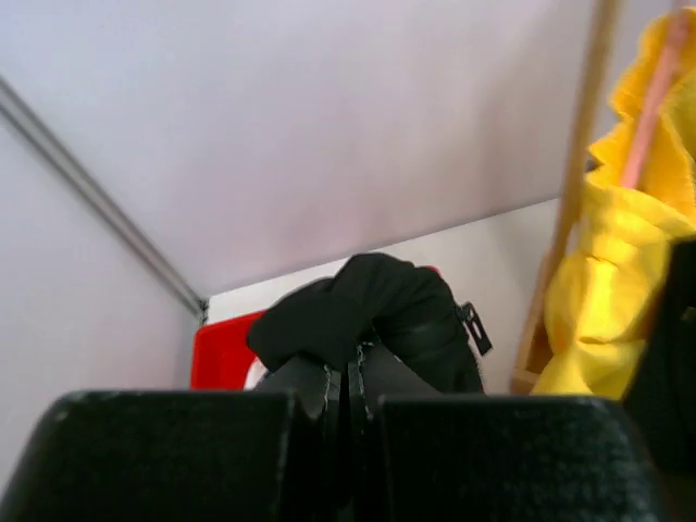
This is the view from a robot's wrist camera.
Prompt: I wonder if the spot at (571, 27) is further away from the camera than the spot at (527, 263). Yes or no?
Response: no

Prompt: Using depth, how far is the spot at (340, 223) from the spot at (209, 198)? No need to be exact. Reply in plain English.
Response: I'd say 242mm.

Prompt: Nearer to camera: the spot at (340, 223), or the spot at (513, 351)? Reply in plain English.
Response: The spot at (513, 351), by the look of it.

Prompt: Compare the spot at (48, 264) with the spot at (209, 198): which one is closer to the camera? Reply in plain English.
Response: The spot at (48, 264).

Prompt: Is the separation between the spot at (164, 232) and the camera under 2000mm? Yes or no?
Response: yes

